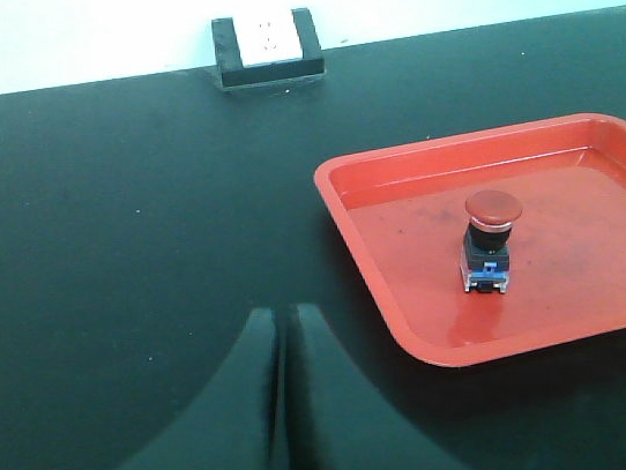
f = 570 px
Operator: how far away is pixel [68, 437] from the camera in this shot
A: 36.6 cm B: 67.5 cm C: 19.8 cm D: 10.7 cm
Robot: A
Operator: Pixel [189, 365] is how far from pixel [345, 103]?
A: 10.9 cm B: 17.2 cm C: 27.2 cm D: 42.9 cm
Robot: D
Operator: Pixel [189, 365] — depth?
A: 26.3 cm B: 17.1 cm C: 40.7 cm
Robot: C
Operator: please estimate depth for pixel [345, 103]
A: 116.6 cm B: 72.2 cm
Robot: B
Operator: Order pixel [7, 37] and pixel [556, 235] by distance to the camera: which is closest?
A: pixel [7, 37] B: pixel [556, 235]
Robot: B
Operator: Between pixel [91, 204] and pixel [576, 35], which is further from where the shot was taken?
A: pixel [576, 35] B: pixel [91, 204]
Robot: A
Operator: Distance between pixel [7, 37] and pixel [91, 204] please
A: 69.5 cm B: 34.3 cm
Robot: B
